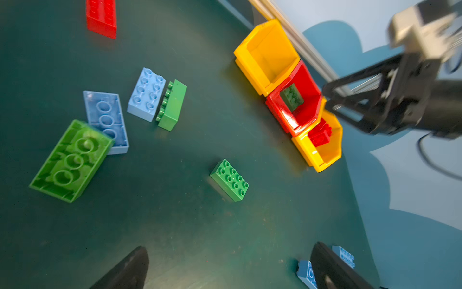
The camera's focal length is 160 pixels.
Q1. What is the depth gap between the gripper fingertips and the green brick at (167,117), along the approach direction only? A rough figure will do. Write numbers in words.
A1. sixteen centimetres

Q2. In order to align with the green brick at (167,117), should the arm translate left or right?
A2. left

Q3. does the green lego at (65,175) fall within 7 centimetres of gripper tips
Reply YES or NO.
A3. NO

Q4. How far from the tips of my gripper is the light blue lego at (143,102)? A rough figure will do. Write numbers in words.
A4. twenty centimetres

